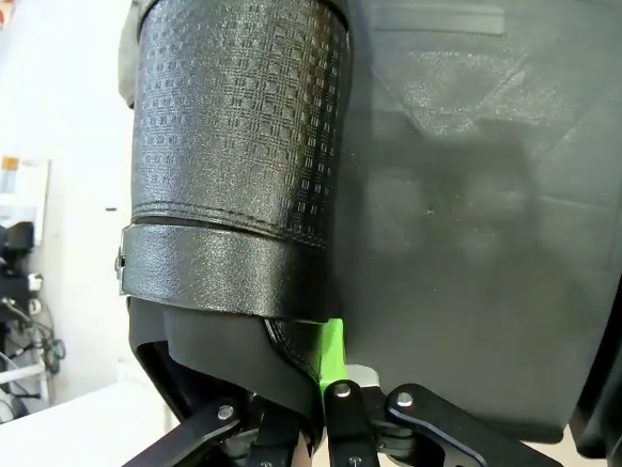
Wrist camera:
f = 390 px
which of the held shoe at column 239, row 136 and the surface at column 13, row 178 does the camera see from farther away
Answer: surface at column 13, row 178
Is it the surface at column 411, row 181 or the surface at column 114, row 98 that's farther from the camera?
Answer: surface at column 114, row 98
Judging by depth only, is the surface at column 555, row 50 nearer to the viewer than the surface at column 503, row 426?
Answer: yep
So how far away from us is the surface at column 411, row 279 in this picture? Give it in cm.
Answer: 19.7
Distance of the surface at column 450, row 189 from the lens? Give it in cm.
Answer: 17.8
